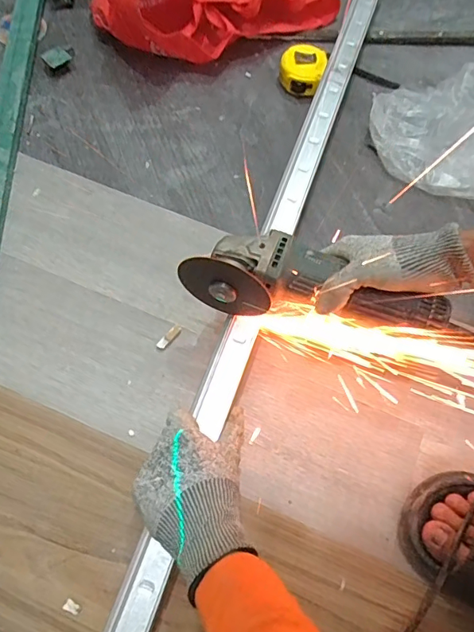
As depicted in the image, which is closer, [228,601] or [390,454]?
[228,601]

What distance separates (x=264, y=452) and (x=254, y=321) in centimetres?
14.9

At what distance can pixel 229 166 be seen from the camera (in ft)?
2.276

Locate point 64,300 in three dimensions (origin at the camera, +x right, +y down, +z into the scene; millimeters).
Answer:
(-221, -20, 601)

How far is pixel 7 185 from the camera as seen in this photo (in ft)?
2.147

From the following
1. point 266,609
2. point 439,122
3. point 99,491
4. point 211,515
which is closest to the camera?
point 266,609

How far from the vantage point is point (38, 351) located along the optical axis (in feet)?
1.881

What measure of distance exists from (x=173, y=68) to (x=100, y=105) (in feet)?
0.442

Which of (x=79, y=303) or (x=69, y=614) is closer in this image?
(x=69, y=614)

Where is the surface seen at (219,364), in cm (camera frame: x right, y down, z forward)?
(-1.9, 5.3, 51.3)

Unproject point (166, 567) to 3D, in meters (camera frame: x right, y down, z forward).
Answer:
(-0.065, 0.231, 0.432)

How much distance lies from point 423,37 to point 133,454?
847 millimetres

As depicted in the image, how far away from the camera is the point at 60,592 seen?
47.4cm

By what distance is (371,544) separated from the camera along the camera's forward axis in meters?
0.504

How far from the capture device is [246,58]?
0.788 m

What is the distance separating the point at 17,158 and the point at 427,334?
1.993 feet

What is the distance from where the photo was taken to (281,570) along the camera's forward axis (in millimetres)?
488

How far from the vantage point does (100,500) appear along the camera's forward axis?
0.509 meters

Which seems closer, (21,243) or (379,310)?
(379,310)

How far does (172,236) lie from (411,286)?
13.17 inches

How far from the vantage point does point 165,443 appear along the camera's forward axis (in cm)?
44.4

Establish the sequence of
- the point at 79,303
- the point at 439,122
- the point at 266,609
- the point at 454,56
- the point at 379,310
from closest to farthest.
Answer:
the point at 266,609
the point at 379,310
the point at 79,303
the point at 439,122
the point at 454,56

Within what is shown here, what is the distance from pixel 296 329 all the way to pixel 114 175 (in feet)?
1.197
